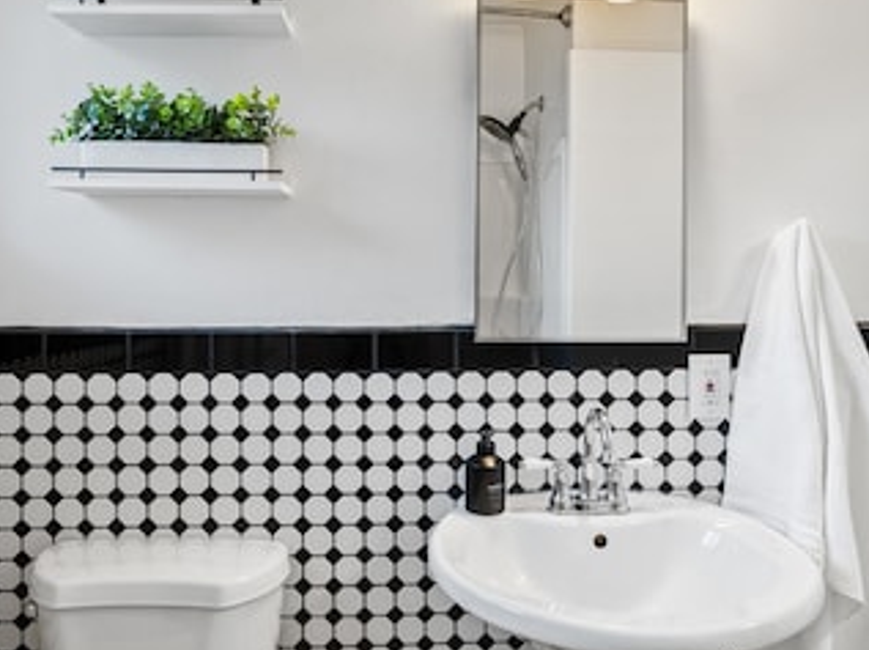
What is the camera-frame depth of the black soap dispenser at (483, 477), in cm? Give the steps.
Opposite edges: (485, 427), (485, 516)
True span parallel to the image plane ≈ 15.3 cm
Span in the image = 516 - 427 = 89 px
Focal length ≈ 960 px
Distance = focal length × true span / span in the image = 960 × 15.3 / 89 = 165.0 cm
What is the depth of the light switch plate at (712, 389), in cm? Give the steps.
Opposite edges: (708, 353), (708, 426)
True span parallel to the image plane ≈ 13.2 cm
Span in the image = 426 - 353 = 73 px
Distance = focal length × true span / span in the image = 960 × 13.2 / 73 = 173.6 cm
